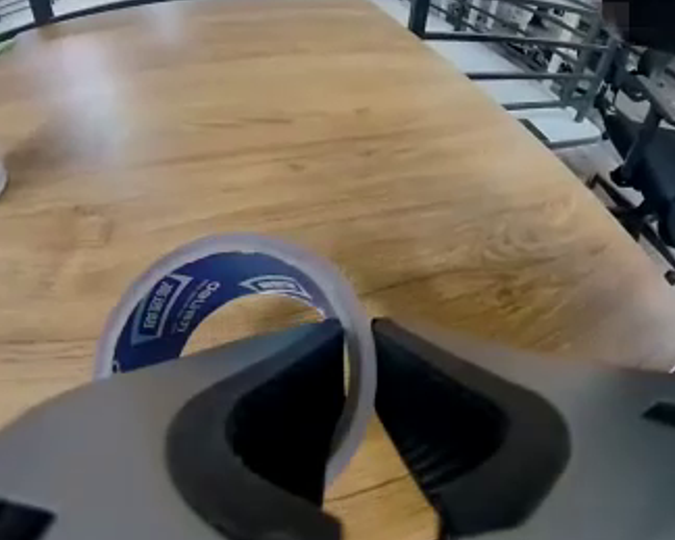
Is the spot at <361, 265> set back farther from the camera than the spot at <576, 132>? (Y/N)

N.

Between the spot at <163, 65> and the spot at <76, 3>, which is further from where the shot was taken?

The spot at <76, 3>.

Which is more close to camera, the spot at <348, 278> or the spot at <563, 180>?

The spot at <348, 278>.

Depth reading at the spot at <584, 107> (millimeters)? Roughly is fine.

Around 1426 millimeters.

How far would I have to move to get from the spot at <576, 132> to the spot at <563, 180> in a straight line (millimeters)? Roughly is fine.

Around 1771 millimeters.

